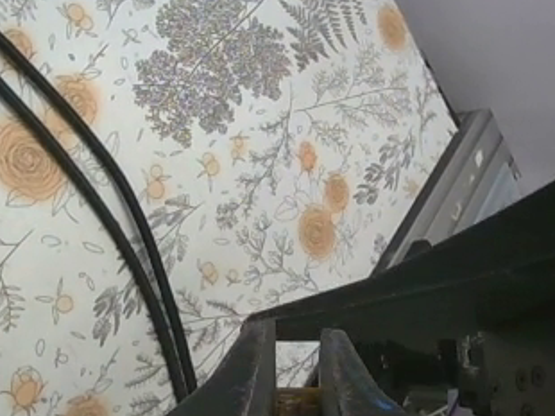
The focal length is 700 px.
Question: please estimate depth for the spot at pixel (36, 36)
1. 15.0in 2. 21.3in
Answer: 1

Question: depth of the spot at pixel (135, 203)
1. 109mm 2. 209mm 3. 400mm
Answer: 3

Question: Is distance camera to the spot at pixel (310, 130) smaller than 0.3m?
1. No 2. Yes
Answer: 1

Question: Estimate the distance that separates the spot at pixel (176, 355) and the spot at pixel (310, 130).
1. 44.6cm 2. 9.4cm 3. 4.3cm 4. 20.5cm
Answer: 4

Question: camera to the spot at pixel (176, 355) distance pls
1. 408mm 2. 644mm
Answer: 1

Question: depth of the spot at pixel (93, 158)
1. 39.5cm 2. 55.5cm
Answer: 1

